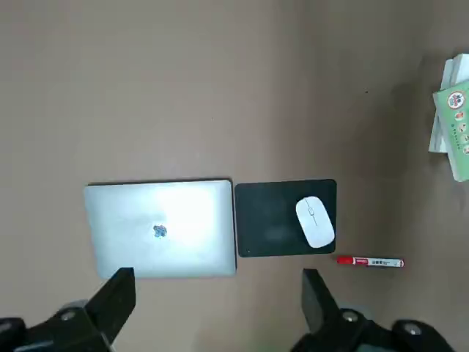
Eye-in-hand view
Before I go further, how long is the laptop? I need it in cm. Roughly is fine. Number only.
30
